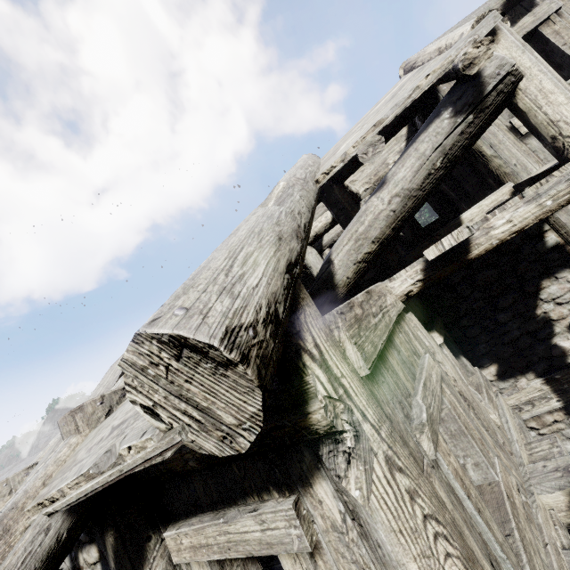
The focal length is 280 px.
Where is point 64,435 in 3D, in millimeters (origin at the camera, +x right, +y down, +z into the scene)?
(-1847, 1258, 2389)

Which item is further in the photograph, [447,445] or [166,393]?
[447,445]

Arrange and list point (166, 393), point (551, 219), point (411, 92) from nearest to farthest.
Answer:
point (166, 393), point (411, 92), point (551, 219)

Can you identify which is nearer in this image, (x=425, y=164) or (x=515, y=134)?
(x=425, y=164)

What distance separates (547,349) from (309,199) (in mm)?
4861

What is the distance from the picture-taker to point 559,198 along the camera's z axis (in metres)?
2.73

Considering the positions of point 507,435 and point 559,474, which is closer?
point 559,474

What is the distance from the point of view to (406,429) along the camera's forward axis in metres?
1.78

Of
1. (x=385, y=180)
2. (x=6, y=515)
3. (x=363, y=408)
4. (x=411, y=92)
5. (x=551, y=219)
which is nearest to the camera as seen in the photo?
(x=363, y=408)

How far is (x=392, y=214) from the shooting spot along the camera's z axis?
11.1 feet

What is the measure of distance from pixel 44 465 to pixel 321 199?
228 inches

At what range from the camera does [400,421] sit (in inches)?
69.8

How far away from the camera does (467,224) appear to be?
9.16 ft

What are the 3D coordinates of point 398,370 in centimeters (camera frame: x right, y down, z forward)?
(92, 69, 232)

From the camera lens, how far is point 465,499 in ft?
5.96

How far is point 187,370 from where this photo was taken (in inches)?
36.7

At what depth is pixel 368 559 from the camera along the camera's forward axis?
1469 mm

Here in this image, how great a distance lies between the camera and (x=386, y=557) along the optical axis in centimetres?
135

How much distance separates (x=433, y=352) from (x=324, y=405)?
2578mm

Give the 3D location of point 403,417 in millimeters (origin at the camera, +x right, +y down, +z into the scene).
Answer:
(774, 862, 1856)

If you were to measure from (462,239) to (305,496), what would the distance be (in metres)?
2.62

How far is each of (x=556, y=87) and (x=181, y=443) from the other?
13.8 feet

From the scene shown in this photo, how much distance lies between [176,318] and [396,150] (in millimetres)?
8210
